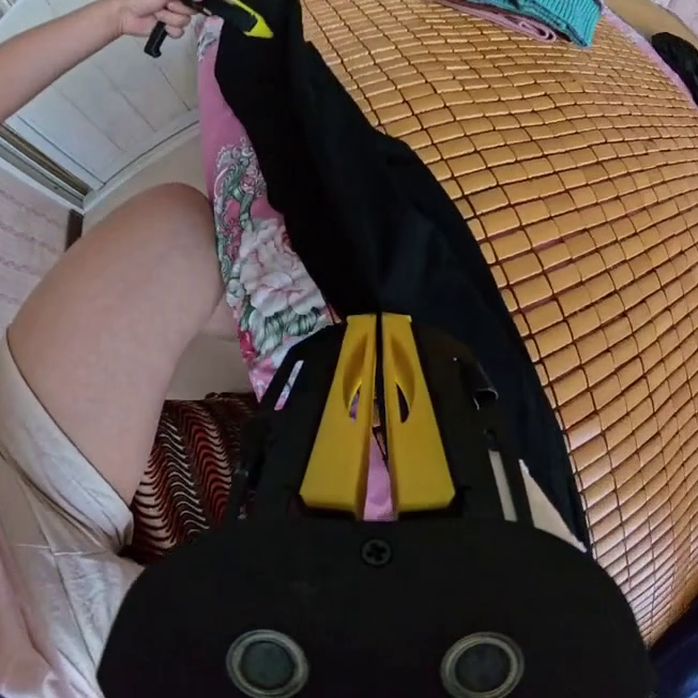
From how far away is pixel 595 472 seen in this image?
0.177 m

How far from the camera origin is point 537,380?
182 millimetres

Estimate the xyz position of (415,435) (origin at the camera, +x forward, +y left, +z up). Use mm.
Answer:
(73, -16, -22)

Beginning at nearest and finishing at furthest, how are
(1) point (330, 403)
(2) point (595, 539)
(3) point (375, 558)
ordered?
(3) point (375, 558), (1) point (330, 403), (2) point (595, 539)

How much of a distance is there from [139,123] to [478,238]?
107.0 cm

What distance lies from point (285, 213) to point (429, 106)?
167 millimetres

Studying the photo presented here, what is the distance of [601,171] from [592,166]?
0.036 ft

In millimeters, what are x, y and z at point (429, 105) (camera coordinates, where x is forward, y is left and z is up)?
(211, -69, 220)

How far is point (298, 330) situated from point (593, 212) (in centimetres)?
27.1

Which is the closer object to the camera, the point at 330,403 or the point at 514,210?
the point at 330,403

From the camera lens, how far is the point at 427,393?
0.083 metres

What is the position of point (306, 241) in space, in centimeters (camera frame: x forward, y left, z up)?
(20.6, 3.1, 7.6)

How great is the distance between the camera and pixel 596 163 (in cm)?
19.3

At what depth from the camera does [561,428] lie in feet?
0.591

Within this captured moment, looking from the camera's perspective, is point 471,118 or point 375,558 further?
point 471,118

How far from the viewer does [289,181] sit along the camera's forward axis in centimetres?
20.8

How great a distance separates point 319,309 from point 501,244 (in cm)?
14.4

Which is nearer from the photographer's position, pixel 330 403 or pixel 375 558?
pixel 375 558

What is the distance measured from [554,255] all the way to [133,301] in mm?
331

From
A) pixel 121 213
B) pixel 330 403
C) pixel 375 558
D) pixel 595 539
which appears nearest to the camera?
pixel 375 558

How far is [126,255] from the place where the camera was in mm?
201

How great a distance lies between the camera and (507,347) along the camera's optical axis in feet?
0.595

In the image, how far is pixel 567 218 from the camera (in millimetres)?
192
